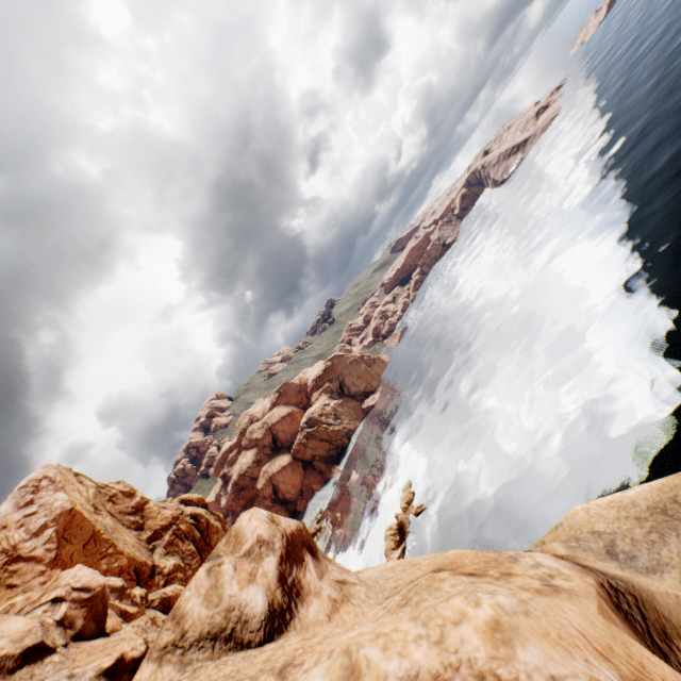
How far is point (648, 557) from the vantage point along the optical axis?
3.98 m

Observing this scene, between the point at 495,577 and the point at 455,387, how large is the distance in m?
66.5

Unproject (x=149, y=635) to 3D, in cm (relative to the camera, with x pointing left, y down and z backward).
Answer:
(672, 1039, -1198)

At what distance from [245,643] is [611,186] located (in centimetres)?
7936

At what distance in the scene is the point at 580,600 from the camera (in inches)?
110

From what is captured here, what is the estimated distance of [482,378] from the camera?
195ft

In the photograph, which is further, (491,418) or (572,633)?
(491,418)

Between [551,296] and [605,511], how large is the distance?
5996cm

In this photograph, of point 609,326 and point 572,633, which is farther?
point 609,326

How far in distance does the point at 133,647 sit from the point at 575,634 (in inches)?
440

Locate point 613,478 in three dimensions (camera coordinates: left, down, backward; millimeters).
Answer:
(-23922, 12077, -29844)

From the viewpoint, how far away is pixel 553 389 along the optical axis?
140ft

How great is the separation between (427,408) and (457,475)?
23335 mm

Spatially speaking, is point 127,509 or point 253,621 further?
point 127,509

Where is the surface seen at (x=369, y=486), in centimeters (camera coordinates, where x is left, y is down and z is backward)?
(-640, 3198, -7444)

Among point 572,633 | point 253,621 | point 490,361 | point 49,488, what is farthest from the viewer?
point 490,361

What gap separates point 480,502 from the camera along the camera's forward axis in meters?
42.2

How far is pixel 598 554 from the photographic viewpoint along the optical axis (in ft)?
14.3

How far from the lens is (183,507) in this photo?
47.8 m

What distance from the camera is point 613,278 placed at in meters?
45.0

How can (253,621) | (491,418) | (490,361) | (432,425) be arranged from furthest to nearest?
1. (432,425)
2. (490,361)
3. (491,418)
4. (253,621)

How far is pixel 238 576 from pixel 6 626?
9319 millimetres

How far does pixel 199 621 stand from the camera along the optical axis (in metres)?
3.56
